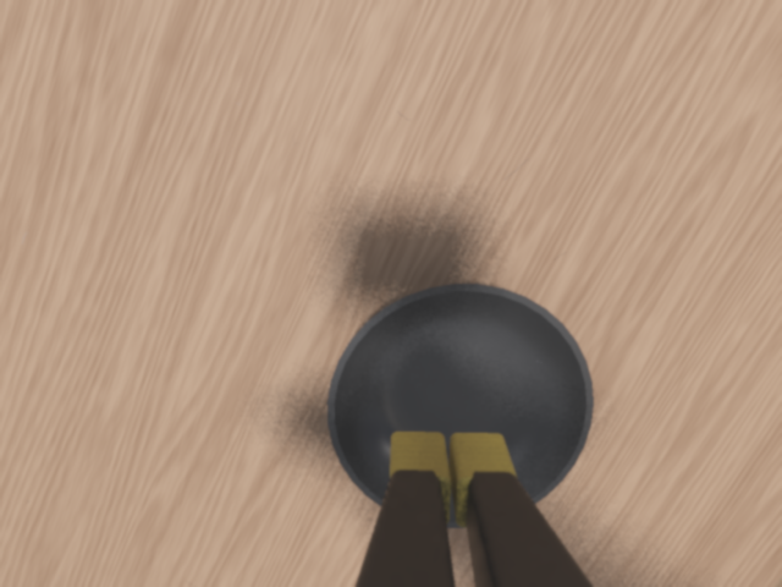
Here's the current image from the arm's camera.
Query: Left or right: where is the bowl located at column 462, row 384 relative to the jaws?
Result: right
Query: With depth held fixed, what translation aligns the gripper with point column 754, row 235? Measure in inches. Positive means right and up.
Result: (+5.6, +0.9)
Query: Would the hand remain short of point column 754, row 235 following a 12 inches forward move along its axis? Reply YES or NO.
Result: NO
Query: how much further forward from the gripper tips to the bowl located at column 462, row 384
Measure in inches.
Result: 4.9
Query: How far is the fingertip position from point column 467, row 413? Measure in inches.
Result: 5.5
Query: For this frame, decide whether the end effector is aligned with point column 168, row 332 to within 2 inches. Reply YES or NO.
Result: NO
